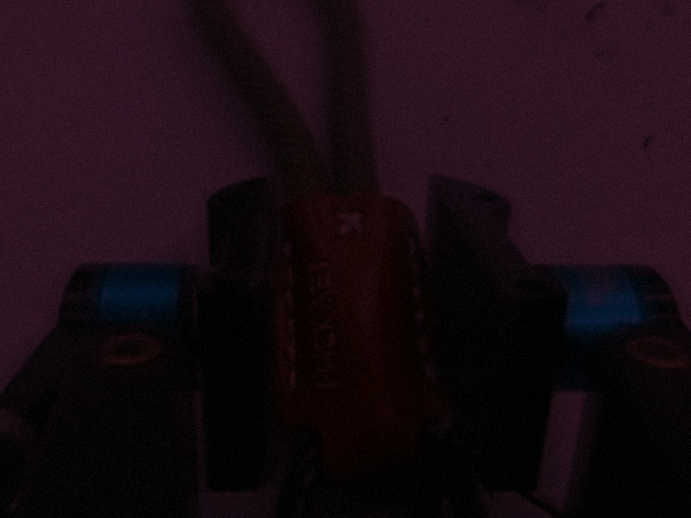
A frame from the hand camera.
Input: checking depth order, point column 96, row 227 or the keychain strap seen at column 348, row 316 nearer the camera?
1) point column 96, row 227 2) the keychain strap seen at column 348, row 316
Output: 2
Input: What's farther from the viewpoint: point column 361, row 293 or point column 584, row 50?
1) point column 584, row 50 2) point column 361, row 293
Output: 1
